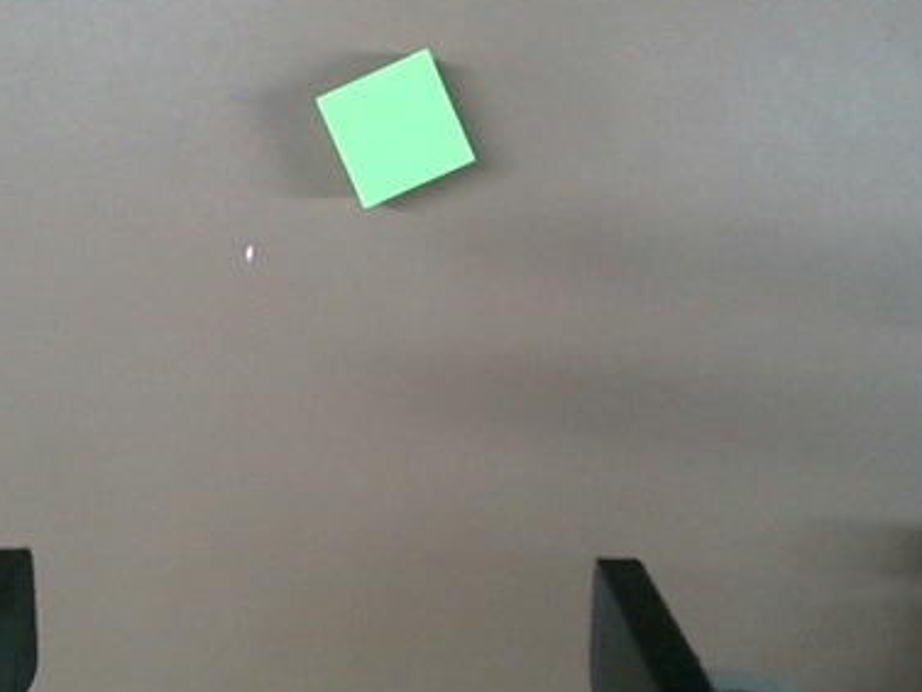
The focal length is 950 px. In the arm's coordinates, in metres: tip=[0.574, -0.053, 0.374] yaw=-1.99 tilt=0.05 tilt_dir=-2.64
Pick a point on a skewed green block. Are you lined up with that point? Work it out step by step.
Skewed green block: pixel (392, 121)
Going straight down, the gripper lands at: (331, 278)
Offset right in the picture ≈ 0.033 m
Offset up in the picture ≈ 0.088 m
Picture right, in the arm's axes = (cos(yaw), sin(yaw)) = (cos(-1.99), sin(-1.99)) = (-0.407, -0.913)
Picture up, in the arm's axes = (-sin(yaw), cos(yaw)) = (0.913, -0.407)
Move = offset right × picture right + offset up × picture up = 0.033 × (-0.407, -0.913) + 0.088 × (0.913, -0.407) = (0.067, -0.066) m
New position = tip + move = (0.574, -0.053) + (0.067, -0.066) = (0.641, -0.119) m
Distance to move = √(0.067² + (-0.066)²) = 0.094 m
Lined up (within 0.02 m)? 0.094 ≥ 0.02, so no
